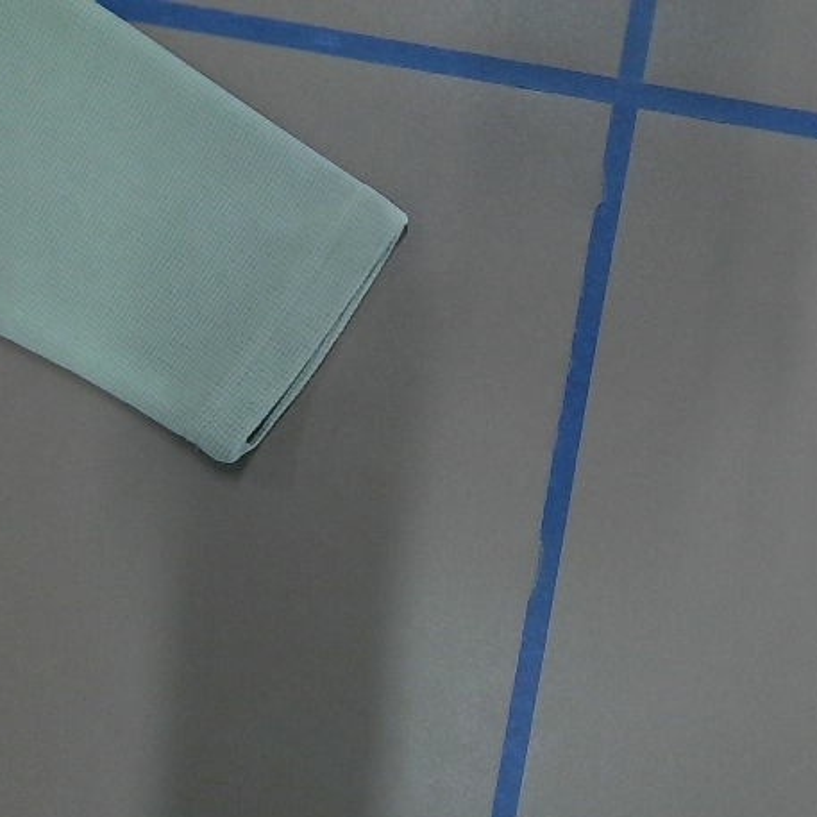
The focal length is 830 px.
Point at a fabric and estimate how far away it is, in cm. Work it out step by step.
Pixel: (143, 233)
Endpoints: (28, 348), (200, 73)
Size in pixels = sqrt((200 - 28)^2 + (348 - 73)^2) = 324 px
Real size: about 12.7 cm
Depth = focal length * real size / size in pixels = 830 * 12.7 / 324 = 32.5 cm
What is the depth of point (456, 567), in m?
0.33
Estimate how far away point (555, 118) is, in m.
0.33
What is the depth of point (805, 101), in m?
0.33
